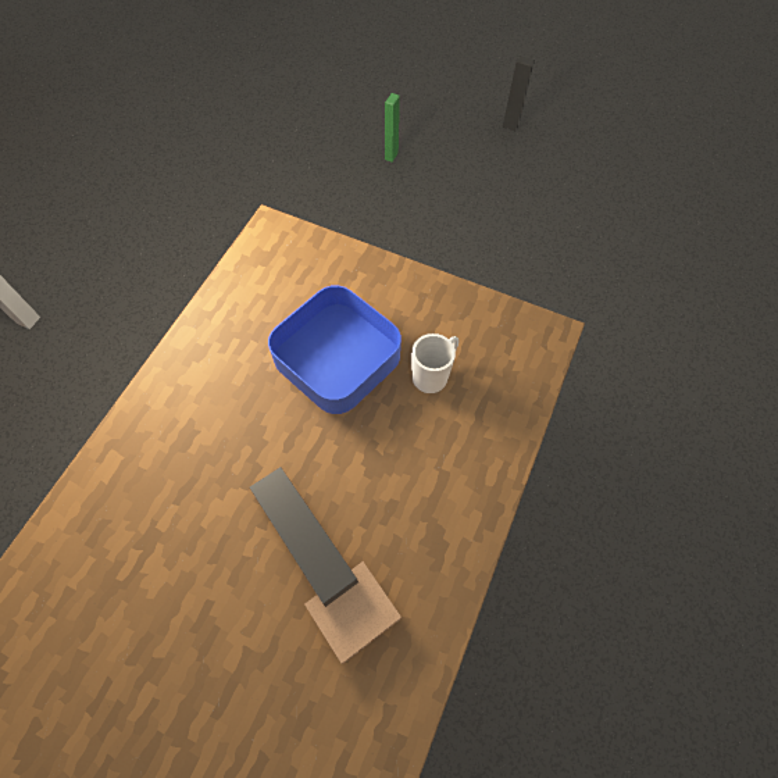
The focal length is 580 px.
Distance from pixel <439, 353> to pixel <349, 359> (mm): 181 millimetres
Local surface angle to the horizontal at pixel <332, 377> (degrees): 0°
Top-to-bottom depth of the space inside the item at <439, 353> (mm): 96 millimetres
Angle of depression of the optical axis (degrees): 64°
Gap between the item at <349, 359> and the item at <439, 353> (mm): 31 millimetres
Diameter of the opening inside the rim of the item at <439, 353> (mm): 68 millimetres
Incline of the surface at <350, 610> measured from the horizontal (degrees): 0°
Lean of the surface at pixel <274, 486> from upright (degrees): 81°
